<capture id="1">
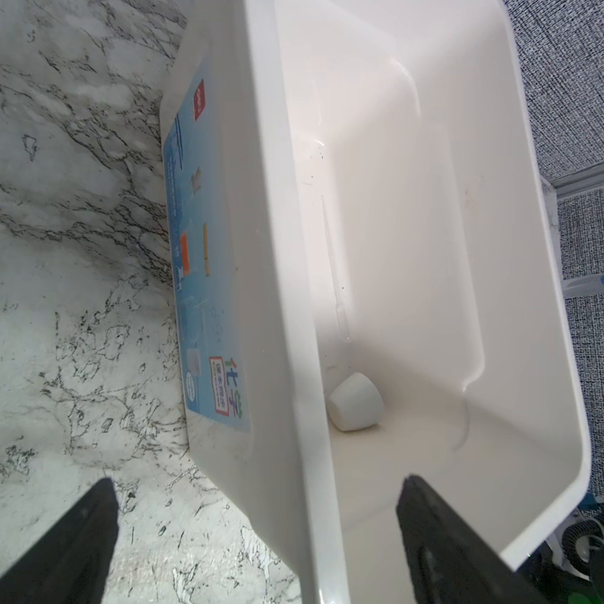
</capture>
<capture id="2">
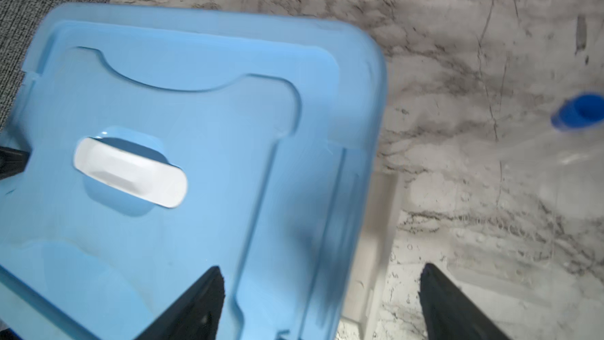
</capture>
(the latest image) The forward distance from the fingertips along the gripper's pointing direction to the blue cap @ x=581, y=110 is 48mm.
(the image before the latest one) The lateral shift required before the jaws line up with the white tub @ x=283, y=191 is 11mm right.
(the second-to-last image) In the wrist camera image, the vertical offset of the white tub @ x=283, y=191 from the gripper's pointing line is 64mm up.
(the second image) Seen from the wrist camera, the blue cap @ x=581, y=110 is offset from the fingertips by 134mm right.
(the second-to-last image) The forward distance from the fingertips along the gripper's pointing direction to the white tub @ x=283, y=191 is 59mm.
